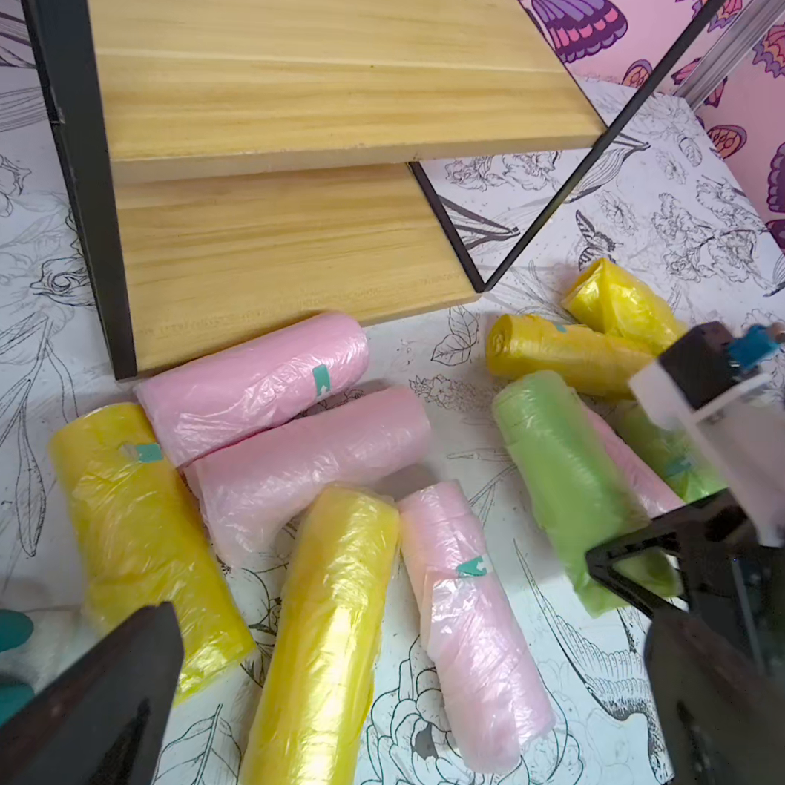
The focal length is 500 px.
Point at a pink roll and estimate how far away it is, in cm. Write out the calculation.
Pixel: (249, 386)
Edges: (153, 428), (364, 336)
Span in pixels = √((364 − 153)² + (428 − 336)²) = 230 px
Physical span ≈ 13.6 cm
Depth = focal length × physical span / span in pixels = 500 × 13.6 / 230 = 29.6 cm
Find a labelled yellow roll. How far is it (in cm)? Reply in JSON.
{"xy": [531, 343], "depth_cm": 39.2}
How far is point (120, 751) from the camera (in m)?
0.080
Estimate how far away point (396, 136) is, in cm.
23.9
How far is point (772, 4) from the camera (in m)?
0.739
